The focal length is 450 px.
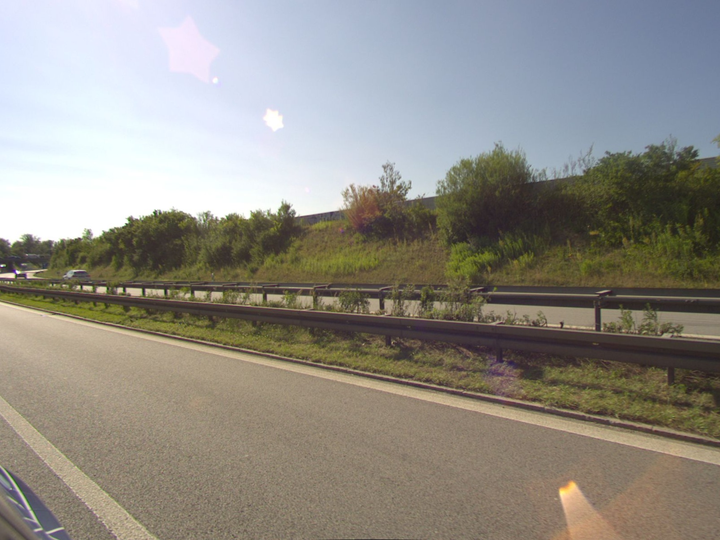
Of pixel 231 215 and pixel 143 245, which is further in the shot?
pixel 143 245

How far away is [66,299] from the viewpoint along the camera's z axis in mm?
19446

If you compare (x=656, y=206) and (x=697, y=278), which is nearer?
(x=697, y=278)

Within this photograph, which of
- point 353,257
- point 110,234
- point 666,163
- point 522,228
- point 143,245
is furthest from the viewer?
point 110,234

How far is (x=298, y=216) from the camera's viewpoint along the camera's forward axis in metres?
46.4

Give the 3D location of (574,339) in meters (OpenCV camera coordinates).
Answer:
(2.46, 0.77, 5.08)

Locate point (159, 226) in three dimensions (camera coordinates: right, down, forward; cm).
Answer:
(-2702, -578, 6134)

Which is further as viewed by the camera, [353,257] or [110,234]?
[110,234]

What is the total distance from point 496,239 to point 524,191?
3299 mm

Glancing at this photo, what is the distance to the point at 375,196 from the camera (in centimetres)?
3718

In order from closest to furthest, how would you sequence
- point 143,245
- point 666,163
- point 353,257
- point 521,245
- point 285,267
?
point 666,163
point 521,245
point 353,257
point 285,267
point 143,245

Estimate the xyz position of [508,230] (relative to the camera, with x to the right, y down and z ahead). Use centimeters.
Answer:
(911, -236, 2713)

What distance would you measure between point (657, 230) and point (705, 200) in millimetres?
2311

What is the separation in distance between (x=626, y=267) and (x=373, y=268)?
15755 millimetres

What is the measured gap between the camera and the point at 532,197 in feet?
97.5

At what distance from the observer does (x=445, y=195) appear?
29241 mm

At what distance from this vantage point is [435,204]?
35.5m

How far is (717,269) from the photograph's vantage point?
17.7 m

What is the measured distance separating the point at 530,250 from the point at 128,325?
19.9 meters

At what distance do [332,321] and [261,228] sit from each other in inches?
1590

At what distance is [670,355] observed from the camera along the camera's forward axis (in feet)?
14.5

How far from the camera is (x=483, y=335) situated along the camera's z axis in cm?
590

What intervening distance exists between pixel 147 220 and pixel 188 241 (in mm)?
12142
